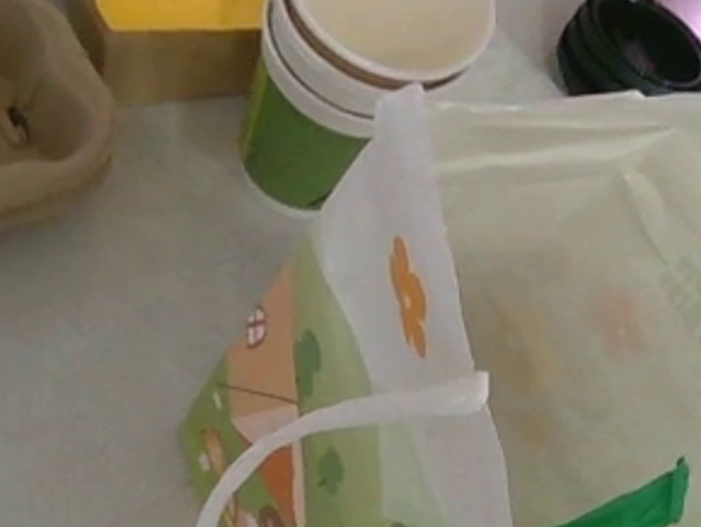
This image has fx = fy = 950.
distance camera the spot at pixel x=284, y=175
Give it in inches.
17.4 in.
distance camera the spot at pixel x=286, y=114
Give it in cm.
40.0 cm.
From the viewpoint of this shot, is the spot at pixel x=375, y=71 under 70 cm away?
Yes.
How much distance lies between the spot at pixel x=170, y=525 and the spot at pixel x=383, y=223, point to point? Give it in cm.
24.0 cm.
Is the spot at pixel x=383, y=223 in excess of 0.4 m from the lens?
No.
